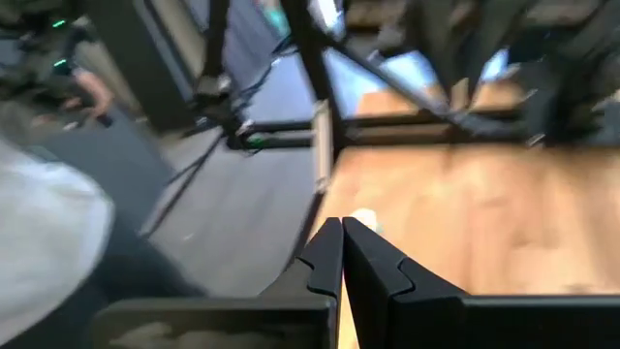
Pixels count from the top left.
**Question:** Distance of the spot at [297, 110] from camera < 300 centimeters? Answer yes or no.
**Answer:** Yes.

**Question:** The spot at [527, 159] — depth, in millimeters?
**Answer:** Around 454 millimeters.

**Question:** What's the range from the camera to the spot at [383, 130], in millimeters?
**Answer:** Around 579 millimeters.

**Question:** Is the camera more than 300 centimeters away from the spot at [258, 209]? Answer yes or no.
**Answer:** No.

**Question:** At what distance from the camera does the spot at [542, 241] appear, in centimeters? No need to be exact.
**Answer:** Around 37 centimeters.

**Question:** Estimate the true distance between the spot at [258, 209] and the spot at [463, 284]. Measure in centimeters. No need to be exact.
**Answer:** Around 146 centimeters.

